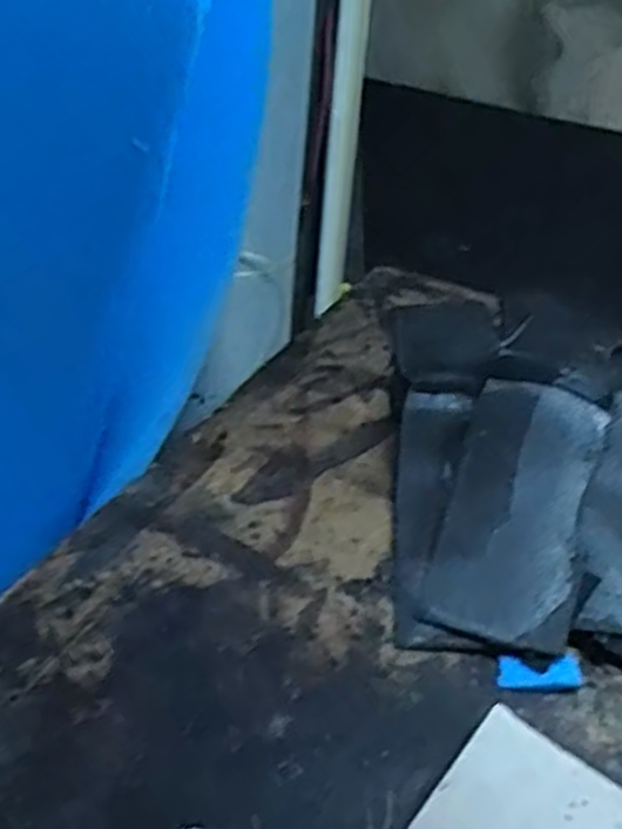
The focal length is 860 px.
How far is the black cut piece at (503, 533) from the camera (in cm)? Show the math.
Edge pixels: (547, 384), (487, 640)
Physical size ≈ 16.1 cm
Apparent size = √((547 − 487)² + (640 − 384)²) = 263 px
Distance = focal length × physical size / apparent size = 860 × 16.1 / 263 = 52.6 cm
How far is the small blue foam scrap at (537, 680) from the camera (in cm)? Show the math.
Edge pixels: (497, 676), (581, 670)
Physical size ≈ 4.6 cm
Apparent size = √((581 − 497)² + (676 − 670)²) = 84 px
Distance = focal length × physical size / apparent size = 860 × 4.6 / 84 = 47.1 cm
